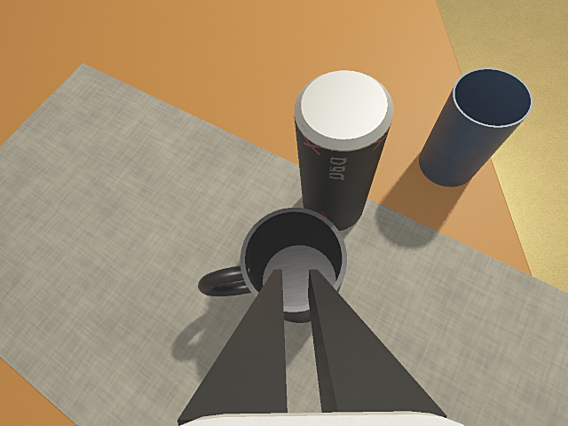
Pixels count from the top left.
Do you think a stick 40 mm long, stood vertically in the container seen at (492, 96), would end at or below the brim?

yep

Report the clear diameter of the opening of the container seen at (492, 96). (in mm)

48

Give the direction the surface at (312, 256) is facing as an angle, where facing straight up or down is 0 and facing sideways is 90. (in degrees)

0

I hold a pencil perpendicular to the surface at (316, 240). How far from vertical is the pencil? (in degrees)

90

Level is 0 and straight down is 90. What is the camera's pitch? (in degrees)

67

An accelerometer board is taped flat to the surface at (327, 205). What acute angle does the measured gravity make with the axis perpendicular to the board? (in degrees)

90

